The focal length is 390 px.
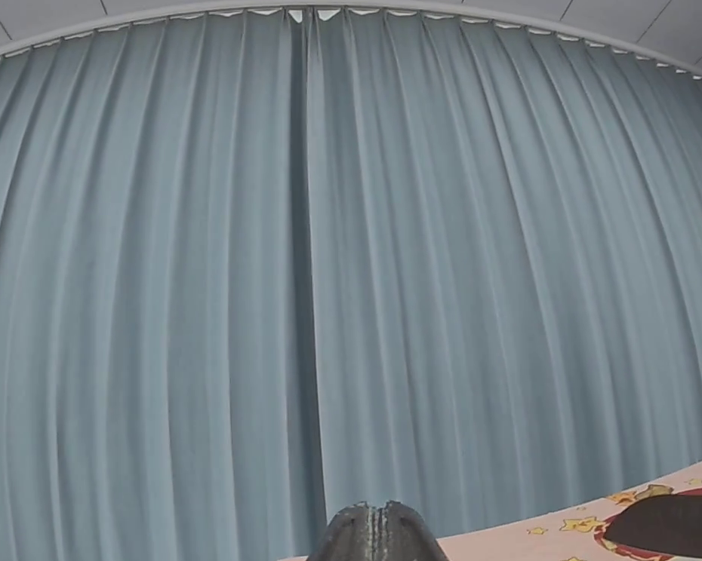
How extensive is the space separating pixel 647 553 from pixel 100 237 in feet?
5.474

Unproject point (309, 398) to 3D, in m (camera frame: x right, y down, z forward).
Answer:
(-0.129, 0.358, 1.156)

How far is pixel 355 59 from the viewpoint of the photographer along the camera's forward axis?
1.641 metres

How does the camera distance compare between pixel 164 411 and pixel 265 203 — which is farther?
pixel 265 203

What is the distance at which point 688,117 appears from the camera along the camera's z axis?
1838mm

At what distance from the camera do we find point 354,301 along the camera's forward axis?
4.196ft

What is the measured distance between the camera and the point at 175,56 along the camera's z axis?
1593 millimetres

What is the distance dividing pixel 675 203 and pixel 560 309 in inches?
38.52

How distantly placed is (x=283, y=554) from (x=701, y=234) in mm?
2267

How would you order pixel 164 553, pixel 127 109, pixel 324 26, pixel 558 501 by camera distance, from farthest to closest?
pixel 324 26 > pixel 127 109 > pixel 558 501 > pixel 164 553

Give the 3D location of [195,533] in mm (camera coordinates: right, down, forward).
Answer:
(-477, 753, 995)

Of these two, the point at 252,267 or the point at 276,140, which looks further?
the point at 276,140

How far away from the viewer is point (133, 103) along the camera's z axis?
148.8cm

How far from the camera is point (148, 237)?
1.288 metres

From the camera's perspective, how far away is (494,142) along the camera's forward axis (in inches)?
61.40

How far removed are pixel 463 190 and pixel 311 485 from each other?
3.838 feet

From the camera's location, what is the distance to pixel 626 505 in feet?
1.876

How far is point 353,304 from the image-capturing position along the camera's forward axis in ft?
4.189

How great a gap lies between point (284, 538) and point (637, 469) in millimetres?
1285

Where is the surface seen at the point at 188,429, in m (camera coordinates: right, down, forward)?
(-0.500, 0.449, 1.098)

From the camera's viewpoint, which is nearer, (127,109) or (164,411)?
(164,411)

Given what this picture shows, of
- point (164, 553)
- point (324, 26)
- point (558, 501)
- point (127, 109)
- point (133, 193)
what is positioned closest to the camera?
point (164, 553)

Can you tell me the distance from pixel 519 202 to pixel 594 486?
1105mm
